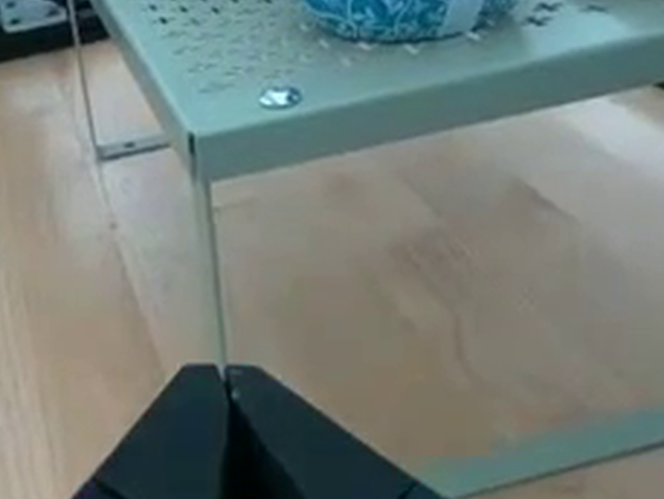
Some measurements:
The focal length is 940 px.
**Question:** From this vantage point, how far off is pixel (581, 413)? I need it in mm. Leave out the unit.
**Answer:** 324

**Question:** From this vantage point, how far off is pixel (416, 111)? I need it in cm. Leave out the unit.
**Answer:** 21.3

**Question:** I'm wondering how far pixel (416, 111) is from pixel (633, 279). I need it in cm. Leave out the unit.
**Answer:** 20.1

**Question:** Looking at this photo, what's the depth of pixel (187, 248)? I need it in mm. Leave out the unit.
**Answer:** 425

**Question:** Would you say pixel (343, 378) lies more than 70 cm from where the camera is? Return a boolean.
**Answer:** False

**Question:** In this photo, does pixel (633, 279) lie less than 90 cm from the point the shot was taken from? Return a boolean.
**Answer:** True

